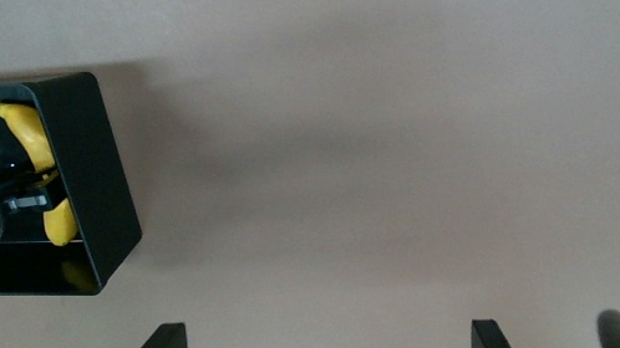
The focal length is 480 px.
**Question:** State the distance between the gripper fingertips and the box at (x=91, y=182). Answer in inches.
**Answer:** 17.6

